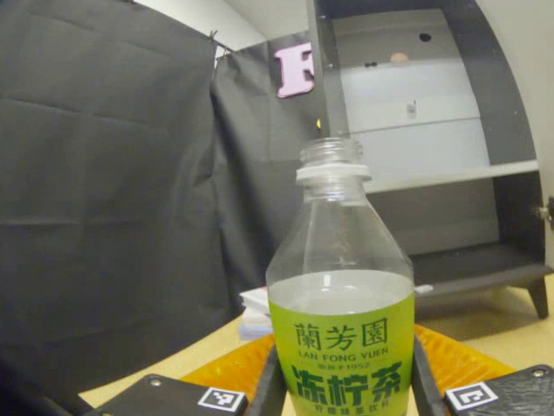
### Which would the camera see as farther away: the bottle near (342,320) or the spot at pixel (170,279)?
The spot at pixel (170,279)

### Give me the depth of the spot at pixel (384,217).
Approx. 66.7 centimetres

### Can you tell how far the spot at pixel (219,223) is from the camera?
Approx. 117.6 centimetres

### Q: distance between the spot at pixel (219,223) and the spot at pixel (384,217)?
Approx. 72.7 centimetres

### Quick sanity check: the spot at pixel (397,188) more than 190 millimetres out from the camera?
Yes

